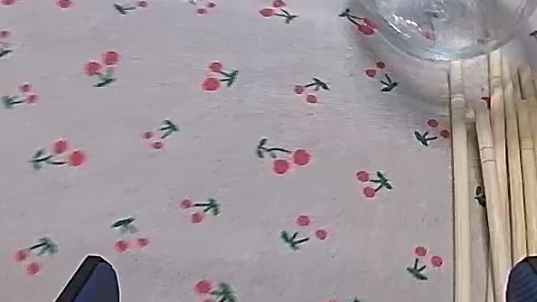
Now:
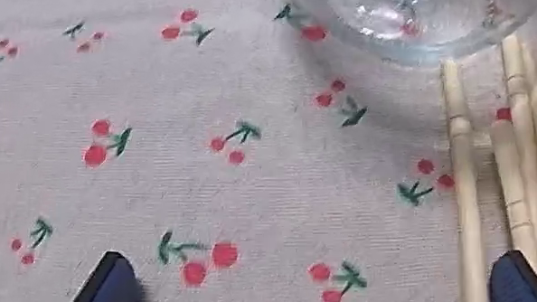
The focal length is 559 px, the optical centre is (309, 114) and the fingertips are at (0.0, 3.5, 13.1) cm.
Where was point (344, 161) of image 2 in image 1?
[382, 111]
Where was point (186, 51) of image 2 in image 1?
[277, 26]
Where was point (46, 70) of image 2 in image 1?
[170, 22]
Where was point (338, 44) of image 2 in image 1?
[381, 39]
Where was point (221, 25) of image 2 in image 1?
[302, 14]
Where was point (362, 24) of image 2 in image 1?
[398, 28]
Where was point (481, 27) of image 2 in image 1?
[477, 43]
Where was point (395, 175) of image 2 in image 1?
[413, 125]
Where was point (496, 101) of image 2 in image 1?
[481, 92]
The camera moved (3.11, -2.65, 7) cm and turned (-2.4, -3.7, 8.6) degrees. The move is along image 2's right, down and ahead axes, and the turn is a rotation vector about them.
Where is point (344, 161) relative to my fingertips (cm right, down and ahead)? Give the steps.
Match in image 1: (382, 111)
Lens distortion: small
With the camera's turn undone = (382, 111) rotated by (2.4, 3.7, -8.6) degrees = (416, 74)
Shift in y = 74 - 161 = -87 px
Pixels from centre = 74 - 114 = -40 px
Depth = (focal length * move down - pixels from centre * move ahead) / shift = (559 * (-2.65) - (-40) * 7) / (-87) = (-1481.35 - (-280)) / (-87) = -1201.35 / (-87) = 13.8 cm
Right of the camera = (x - centre x) * depth / focal length = (344 - 309) * 13.8 / 559 = 0.9 cm
Down from the camera = (y - centre y) * depth / focal length = (161 - 114) * 13.8 / 559 = 1.2 cm
From the fingertips = (right, down, depth) - fingertips = (0.9, 1.2, 13.8) - (0.0, 3.5, 13.1) = (0.9, -2.3, 0.7) cm
Between the fingers? no
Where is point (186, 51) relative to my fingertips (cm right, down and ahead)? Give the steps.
Match in image 1: (277, 26)
Lens distortion: small
With the camera's turn undone = (277, 26) rotated by (2.4, 3.7, -8.6) degrees = (298, 5)
Shift in x = 298 - 186 = 112 px
Pixels from centre = 298 - 309 = -11 px
Depth = (focal length * move right - pixels from centre * move ahead) / shift = (559 * 3.11 - (-11) * 7) / 112 = (1738.49 - (-77)) / 112 = 1815.49 / 112 = 16.2 cm
Right of the camera = (x - centre x) * depth / focal length = (186 - 309) * 16.2 / 559 = -3.6 cm
Down from the camera = (y - centre y) * depth / focal length = (51 - 114) * 16.2 / 559 = -1.8 cm
From the fingertips = (right, down, depth) - fingertips = (-3.6, -1.8, 16.2) - (0.0, 3.5, 13.1) = (-3.6, -5.3, 3.1) cm
Between the fingers? no
